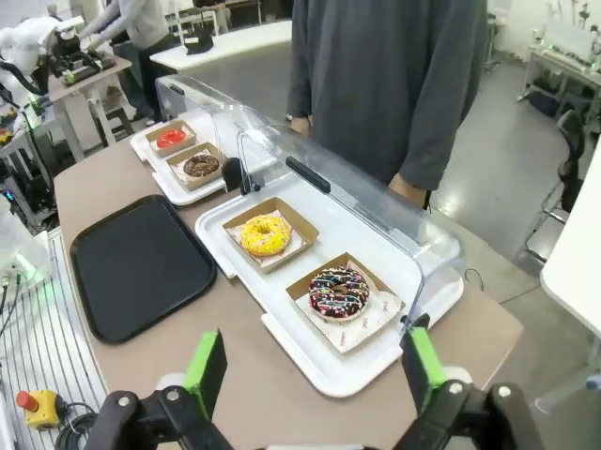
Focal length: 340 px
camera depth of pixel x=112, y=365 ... 46.7 centimetres
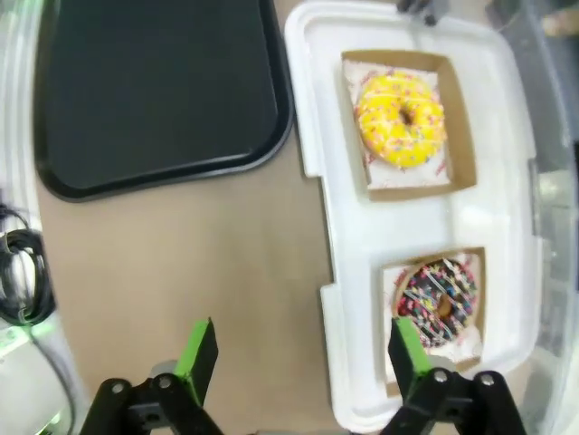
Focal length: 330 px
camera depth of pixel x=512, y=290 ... 34.7 centimetres
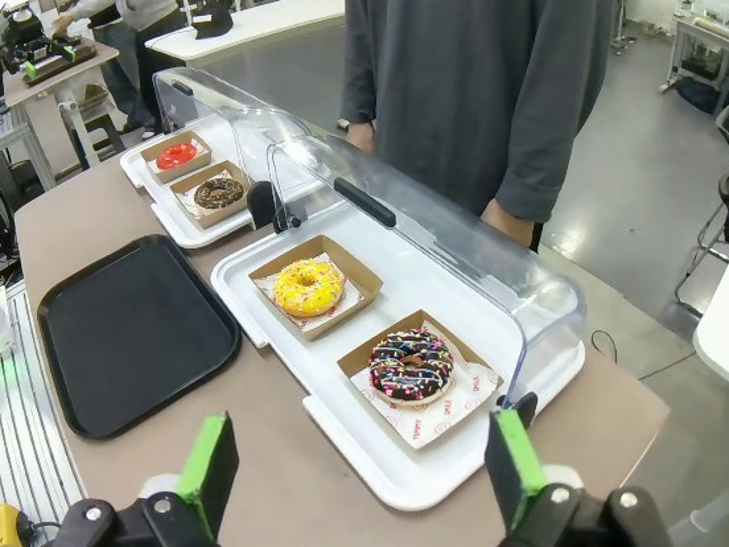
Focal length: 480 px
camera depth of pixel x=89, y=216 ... 84.6 centimetres
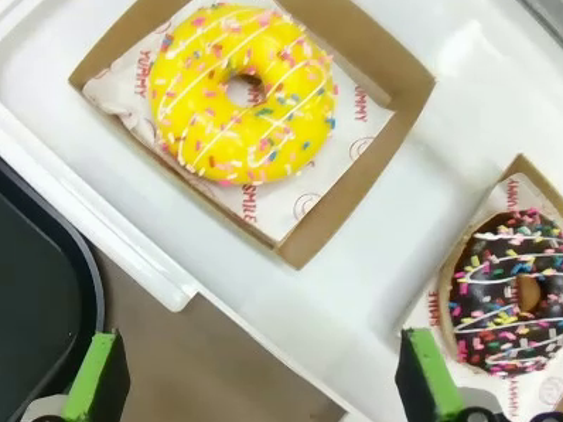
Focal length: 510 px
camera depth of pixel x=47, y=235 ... 23.9 centimetres
